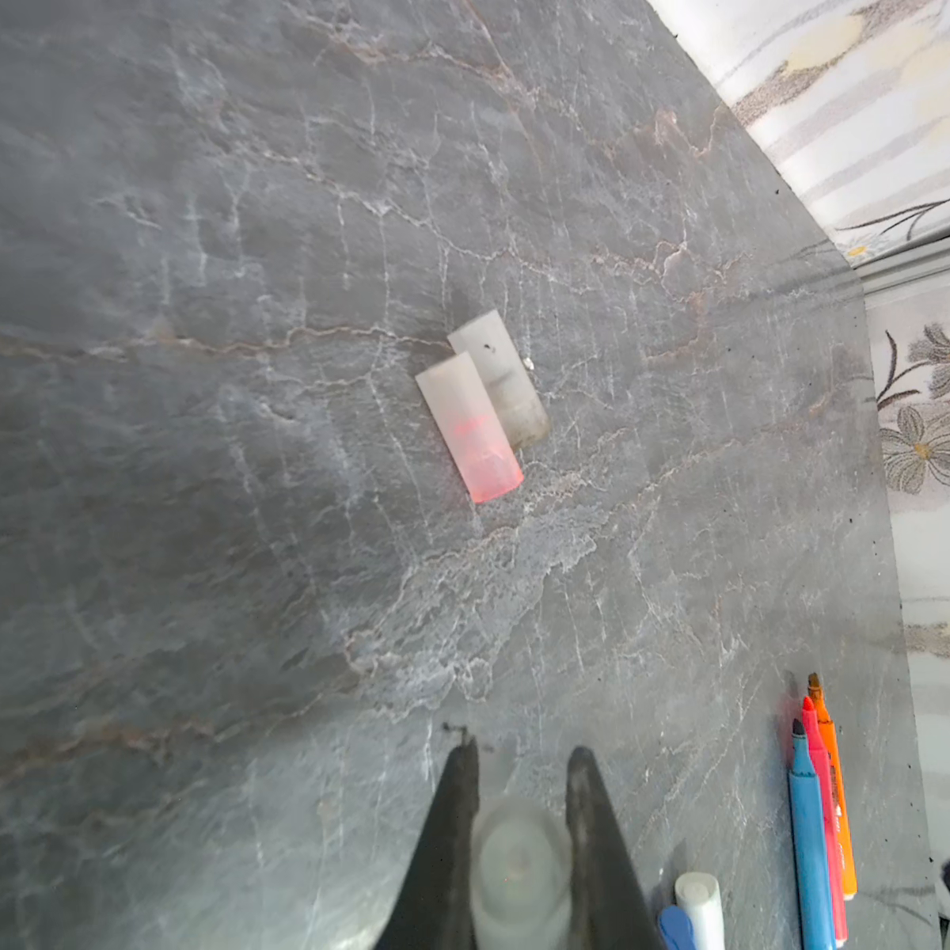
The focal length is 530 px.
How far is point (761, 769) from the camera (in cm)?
26.7
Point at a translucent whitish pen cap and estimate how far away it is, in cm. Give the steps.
Pixel: (521, 864)
Endpoints: (472, 873), (570, 873)
Apparent size = 570 - 472 = 98 px
Real size ≈ 1.2 cm
Distance from the camera = focal length · real size / apparent size = 530 · 1.2 / 98 = 6.5 cm
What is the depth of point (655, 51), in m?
0.267
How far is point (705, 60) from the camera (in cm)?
35.6
